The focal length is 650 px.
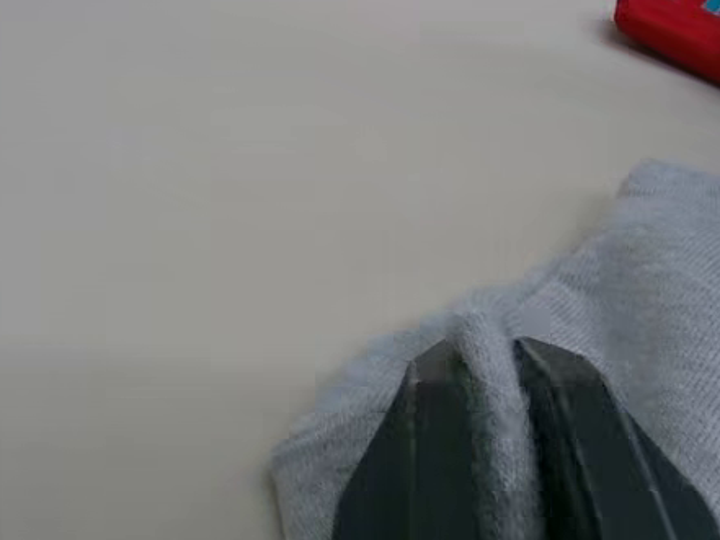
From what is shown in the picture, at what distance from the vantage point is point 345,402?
0.110m

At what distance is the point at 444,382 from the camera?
72 mm

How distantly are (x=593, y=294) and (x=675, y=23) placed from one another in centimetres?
27.0

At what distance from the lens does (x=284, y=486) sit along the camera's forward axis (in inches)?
4.13

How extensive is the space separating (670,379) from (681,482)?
4.2 cm

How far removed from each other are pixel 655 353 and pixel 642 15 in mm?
287

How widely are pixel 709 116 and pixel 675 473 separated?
285mm

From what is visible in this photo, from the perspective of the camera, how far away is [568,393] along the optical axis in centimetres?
6.7

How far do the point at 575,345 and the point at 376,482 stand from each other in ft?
0.204

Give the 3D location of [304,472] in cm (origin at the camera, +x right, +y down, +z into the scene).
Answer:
(-0.9, 3.2, 10.3)

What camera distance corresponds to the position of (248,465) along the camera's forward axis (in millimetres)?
114

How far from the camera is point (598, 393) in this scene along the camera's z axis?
6.7cm

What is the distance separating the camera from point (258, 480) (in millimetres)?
113

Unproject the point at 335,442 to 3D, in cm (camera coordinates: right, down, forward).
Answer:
(-0.4, 2.7, 10.1)

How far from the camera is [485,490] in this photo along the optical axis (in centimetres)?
6.5

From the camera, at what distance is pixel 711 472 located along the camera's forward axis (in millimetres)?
81

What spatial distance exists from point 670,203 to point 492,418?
0.119 meters

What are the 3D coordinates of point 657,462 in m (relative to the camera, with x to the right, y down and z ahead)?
(0.030, 0.019, 0.061)
